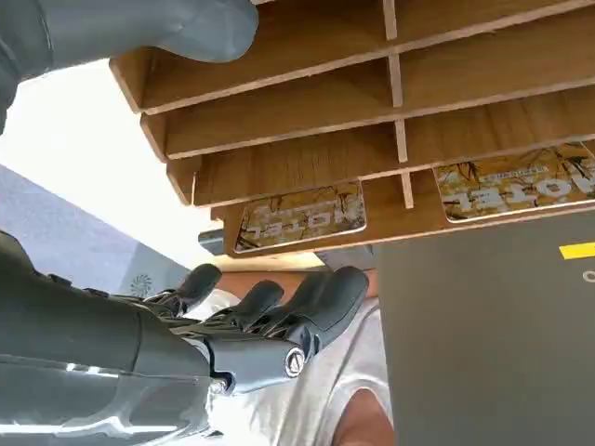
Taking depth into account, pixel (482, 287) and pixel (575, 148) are 184 millimetres apart.
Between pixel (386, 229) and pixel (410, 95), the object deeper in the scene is pixel (386, 229).
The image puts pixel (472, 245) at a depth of 345 millimetres.
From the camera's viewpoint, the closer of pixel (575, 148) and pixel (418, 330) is pixel (575, 148).
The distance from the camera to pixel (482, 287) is 321 millimetres.
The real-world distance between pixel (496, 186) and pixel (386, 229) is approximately 53 millimetres.
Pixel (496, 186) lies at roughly 154 millimetres from the camera.
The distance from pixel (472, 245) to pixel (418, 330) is 88 millimetres.
